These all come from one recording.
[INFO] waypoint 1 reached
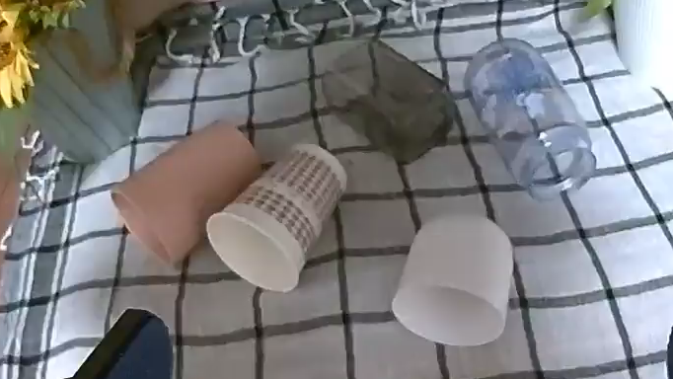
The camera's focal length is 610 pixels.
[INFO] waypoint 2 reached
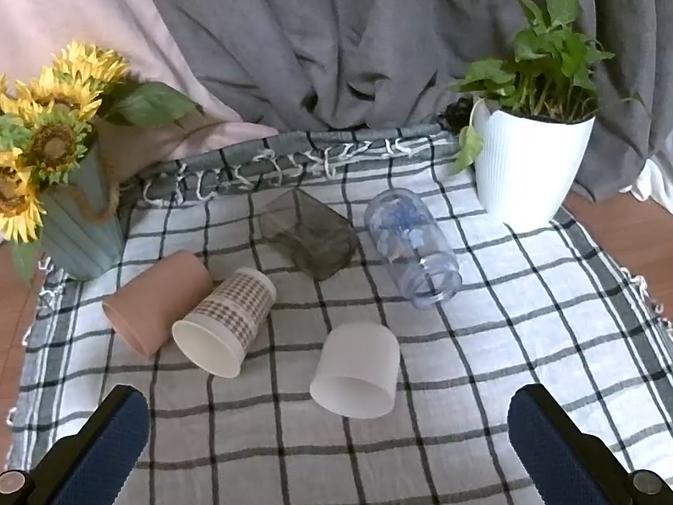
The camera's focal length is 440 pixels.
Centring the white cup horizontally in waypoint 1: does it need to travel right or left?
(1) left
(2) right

1

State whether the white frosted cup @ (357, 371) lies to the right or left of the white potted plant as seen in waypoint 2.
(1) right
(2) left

2

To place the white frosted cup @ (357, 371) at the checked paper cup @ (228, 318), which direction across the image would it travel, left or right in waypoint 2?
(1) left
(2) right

1

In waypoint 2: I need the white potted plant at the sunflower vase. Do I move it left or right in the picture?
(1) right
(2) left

2

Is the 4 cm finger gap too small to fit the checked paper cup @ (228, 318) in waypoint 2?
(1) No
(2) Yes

2

